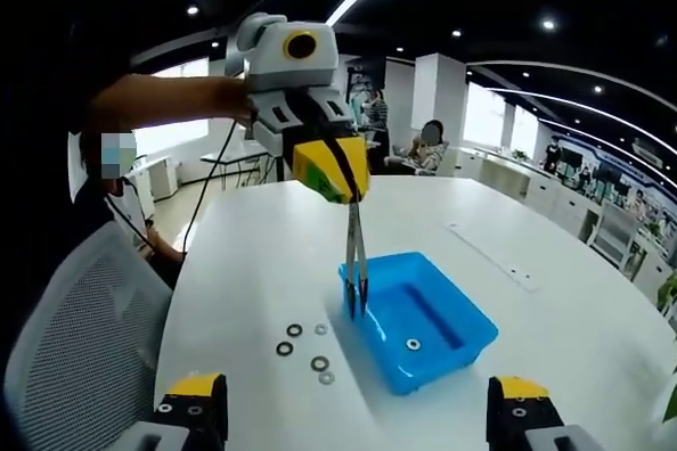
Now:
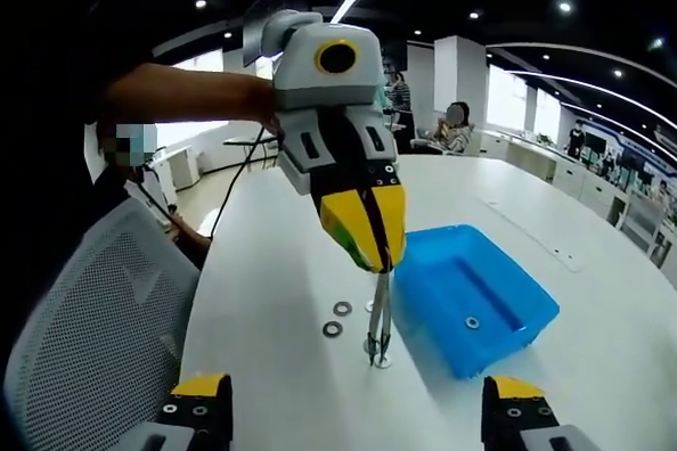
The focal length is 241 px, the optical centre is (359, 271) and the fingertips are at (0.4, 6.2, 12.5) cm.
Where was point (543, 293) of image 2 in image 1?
[482, 316]
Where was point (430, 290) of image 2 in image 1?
[376, 315]
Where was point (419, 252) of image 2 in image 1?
[371, 278]
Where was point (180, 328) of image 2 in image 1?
[155, 342]
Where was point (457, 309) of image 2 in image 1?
[400, 332]
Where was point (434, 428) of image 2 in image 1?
[373, 440]
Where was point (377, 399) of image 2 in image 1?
[322, 414]
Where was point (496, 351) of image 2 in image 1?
[433, 370]
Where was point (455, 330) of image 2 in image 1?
[396, 352]
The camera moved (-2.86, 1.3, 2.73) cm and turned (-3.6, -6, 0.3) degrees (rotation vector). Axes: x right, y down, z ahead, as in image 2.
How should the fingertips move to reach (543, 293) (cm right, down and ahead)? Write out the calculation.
Same point in image 1: (482, 316)
Lens distortion: too large to triangulate
Estimated depth: about 19.2 cm
Right of the camera: about 18.6 cm
Down from the camera: about 2.2 cm
Offset = (right, down, depth) - fingertips = (18.6, 2.2, 19.2) - (0.4, 6.2, 12.5) = (18.2, -4.0, 6.7) cm
Between the fingers? no
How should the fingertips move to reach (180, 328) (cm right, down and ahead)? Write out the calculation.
Same point in image 1: (155, 342)
Lens distortion: too large to triangulate
Estimated depth: about 23.9 cm
Right of the camera: about -22.7 cm
Down from the camera: about 7.3 cm
Offset = (right, down, depth) - fingertips = (-22.7, 7.3, 23.9) - (0.4, 6.2, 12.5) = (-23.1, 1.1, 11.4) cm
Between the fingers? no
